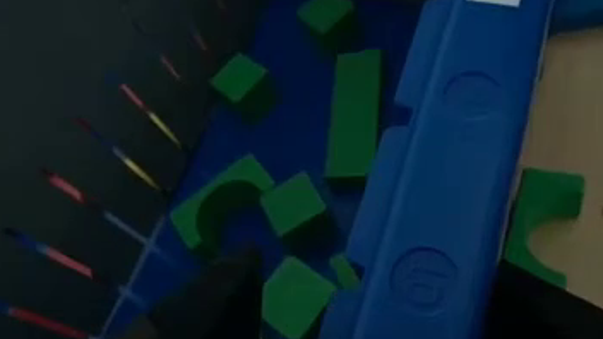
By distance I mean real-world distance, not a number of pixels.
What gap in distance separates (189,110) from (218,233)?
3.16 inches

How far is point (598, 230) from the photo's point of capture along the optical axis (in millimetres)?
280

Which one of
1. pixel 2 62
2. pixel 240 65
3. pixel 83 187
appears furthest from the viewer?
pixel 240 65

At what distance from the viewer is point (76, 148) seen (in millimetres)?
265

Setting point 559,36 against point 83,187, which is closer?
point 83,187

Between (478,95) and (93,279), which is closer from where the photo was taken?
(478,95)

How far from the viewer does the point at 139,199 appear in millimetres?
315

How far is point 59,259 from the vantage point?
0.269 m

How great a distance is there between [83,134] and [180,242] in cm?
8.8

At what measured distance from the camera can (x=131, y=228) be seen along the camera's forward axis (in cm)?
31.3

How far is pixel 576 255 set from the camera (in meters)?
0.278

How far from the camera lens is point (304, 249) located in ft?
0.977

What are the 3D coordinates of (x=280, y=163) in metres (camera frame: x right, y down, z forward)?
(-0.013, -0.003, 0.333)

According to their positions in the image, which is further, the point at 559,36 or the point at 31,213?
the point at 559,36

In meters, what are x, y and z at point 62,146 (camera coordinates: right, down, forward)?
(-0.110, -0.011, 0.258)

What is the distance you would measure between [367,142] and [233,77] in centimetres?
9.6

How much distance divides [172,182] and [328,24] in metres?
0.134

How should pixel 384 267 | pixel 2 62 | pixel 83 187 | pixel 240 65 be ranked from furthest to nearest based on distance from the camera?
1. pixel 240 65
2. pixel 83 187
3. pixel 2 62
4. pixel 384 267

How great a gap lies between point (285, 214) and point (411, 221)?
203 millimetres

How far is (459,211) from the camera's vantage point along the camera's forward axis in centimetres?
8.1

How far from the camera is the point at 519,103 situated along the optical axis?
3.45 inches

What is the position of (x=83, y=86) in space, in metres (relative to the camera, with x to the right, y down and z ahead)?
(-0.103, -0.039, 0.264)

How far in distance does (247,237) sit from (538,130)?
7.05 inches
